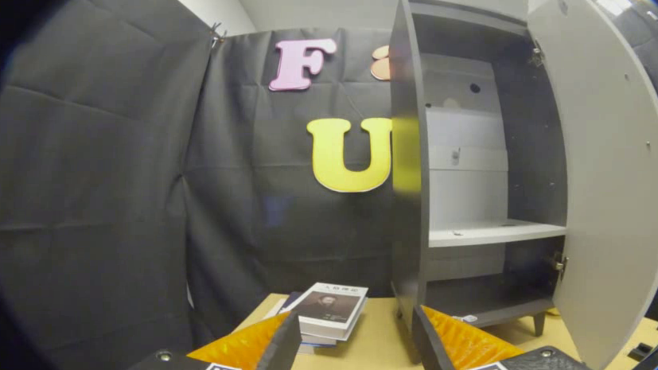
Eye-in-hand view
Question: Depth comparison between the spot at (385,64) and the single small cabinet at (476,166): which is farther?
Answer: I'd go with the spot at (385,64).

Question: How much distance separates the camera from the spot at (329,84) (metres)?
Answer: 1.046m from the camera.

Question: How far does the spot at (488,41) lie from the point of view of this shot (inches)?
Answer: That's 21.4in.

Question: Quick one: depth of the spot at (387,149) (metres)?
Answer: I'd say 0.955m.

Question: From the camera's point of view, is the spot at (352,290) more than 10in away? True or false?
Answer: true

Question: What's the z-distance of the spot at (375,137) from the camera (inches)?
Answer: 38.1in from the camera.

